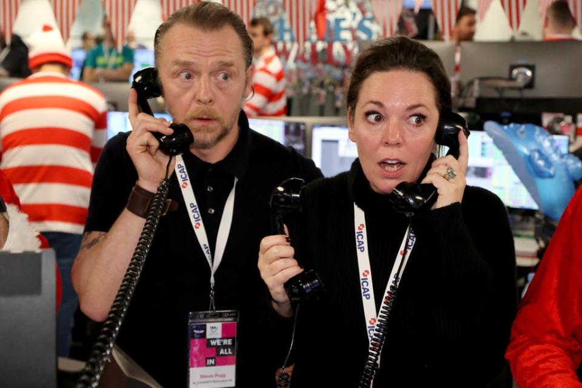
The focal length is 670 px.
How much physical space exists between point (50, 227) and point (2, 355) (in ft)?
9.31

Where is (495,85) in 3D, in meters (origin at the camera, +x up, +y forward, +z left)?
(0.68, 4.15, -1.27)

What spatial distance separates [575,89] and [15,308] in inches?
157

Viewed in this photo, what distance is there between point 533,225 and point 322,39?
16.4ft

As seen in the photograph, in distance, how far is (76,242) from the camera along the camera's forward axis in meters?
3.78

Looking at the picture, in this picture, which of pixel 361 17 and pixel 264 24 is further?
pixel 361 17

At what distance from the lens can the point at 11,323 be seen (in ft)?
3.29

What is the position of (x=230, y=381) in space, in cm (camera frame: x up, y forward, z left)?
(-47, 167, 15)

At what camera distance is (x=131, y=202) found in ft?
5.55

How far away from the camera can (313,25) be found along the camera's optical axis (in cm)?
835

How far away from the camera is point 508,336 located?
1.51 metres

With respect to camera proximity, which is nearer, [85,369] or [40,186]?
[85,369]

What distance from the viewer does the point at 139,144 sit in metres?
1.66

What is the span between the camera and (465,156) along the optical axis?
60.3 inches

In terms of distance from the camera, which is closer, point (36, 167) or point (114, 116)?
point (36, 167)

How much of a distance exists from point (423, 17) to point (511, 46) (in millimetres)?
4090

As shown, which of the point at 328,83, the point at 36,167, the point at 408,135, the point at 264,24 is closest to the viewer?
the point at 408,135

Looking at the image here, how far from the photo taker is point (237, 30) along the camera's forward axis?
1.88 metres

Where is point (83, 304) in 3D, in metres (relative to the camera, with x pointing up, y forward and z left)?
(-0.30, 1.80, 0.56)

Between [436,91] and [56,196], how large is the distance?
8.74 feet

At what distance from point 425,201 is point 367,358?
352mm

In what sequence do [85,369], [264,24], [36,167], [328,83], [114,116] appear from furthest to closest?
[328,83] > [264,24] > [114,116] > [36,167] > [85,369]

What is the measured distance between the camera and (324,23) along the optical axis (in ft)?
27.6
